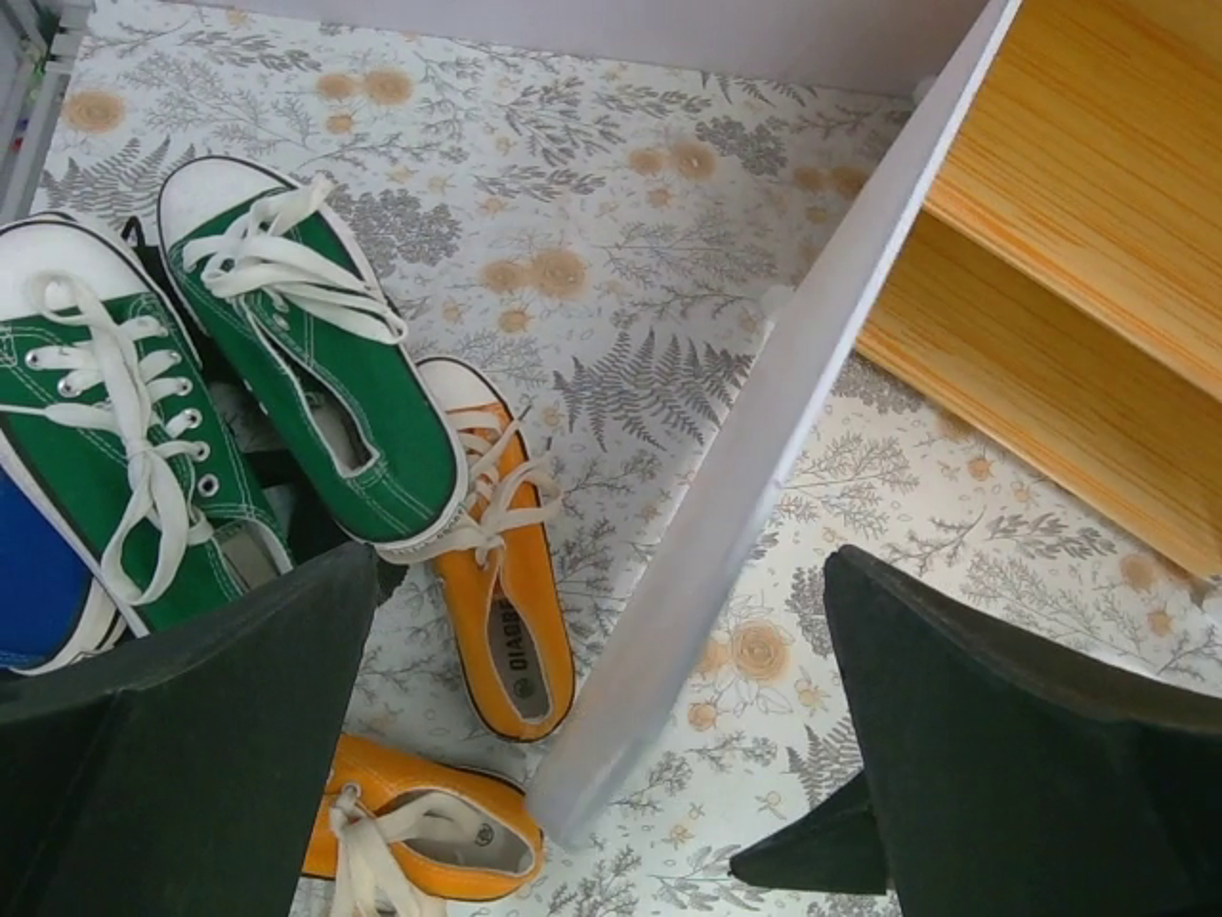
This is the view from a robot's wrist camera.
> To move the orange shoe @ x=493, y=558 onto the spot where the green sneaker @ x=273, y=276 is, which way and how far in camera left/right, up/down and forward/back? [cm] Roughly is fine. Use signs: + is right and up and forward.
(-8, 14, -9)
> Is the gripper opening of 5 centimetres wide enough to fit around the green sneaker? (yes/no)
no
